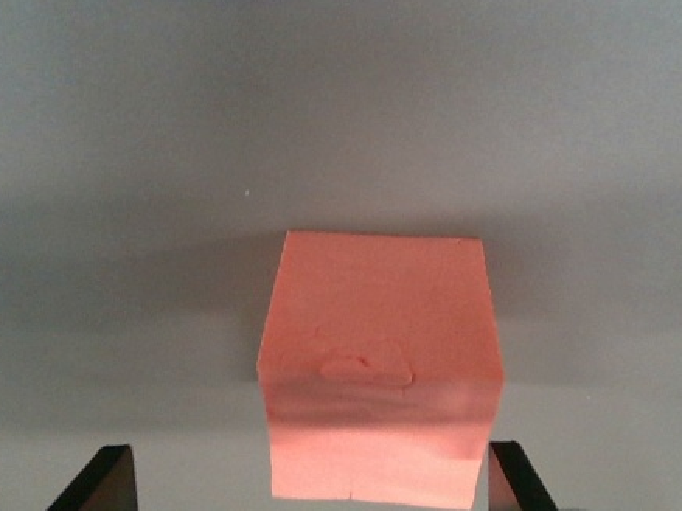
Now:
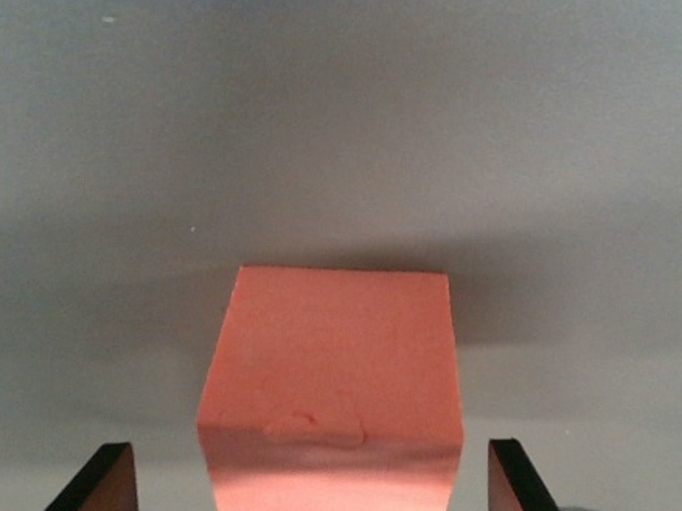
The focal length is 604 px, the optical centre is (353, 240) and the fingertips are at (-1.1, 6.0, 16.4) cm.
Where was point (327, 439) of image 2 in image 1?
[378, 380]
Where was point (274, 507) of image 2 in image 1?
[324, 449]
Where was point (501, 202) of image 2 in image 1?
[528, 177]
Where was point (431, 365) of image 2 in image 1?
[470, 316]
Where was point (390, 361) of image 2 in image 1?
[433, 312]
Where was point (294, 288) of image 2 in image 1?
[339, 250]
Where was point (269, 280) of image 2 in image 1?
[316, 243]
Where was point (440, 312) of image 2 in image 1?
[477, 272]
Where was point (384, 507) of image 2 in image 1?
[427, 448]
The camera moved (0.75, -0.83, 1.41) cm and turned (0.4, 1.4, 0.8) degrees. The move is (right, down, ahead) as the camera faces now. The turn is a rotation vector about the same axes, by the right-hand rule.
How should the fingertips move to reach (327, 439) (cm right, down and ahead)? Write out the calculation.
Match in image 1: (378, 380)
Lens distortion: small
With the camera's turn undone = (378, 380) rotated by (-0.4, -1.4, -0.8) degrees = (365, 384)
Parallax in y = 384 - 439 = -55 px
Pixels from centre = 384 - 240 = 144 px
Depth = (focal length × move down - pixels from centre × move ahead) / parallax = (604 × (-0.83) - 144 × 1.41) / (-55) = (-501.32 - 203.04) / (-55) = -704.36 / (-55) = 12.8 cm
Right of the camera = (x - centre x) × depth / focal length = (327 - 353) × 12.8 / 604 = -0.6 cm
Down from the camera = (y - centre y) × depth / focal length = (439 - 240) × 12.8 / 604 = 4.2 cm
Offset = (right, down, depth) - fingertips = (-0.6, 4.2, 12.8) - (-1.1, 6.0, 16.4) = (0.5, -1.8, -3.6) cm
Is that point where the fingertips would close? no
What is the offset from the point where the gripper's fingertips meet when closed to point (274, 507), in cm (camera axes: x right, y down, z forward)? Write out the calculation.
Match in image 1: (324, 449)
Lens distortion: small
With the camera's turn undone = (324, 449) rotated by (-0.4, -1.4, -0.8) degrees = (312, 455)
Parallax in y = 455 - 507 = -52 px
Pixels from centre = 455 - 240 = 215 px
Depth = (focal length × move down - pixels from centre × move ahead) / parallax = (604 × (-0.83) - 215 × 1.41) / (-52) = (-501.32 - 303.15) / (-52) = -804.47 / (-52) = 15.5 cm
Right of the camera = (x - centre x) × depth / focal length = (274 - 353) × 15.5 / 604 = -2.0 cm
Down from the camera = (y - centre y) × depth / focal length = (507 - 240) × 15.5 / 604 = 6.9 cm
Offset = (right, down, depth) - fingertips = (-2.0, 6.9, 15.5) - (-1.1, 6.0, 16.4) = (-0.9, 0.9, -0.9) cm
Is that point where the fingertips would close? yes
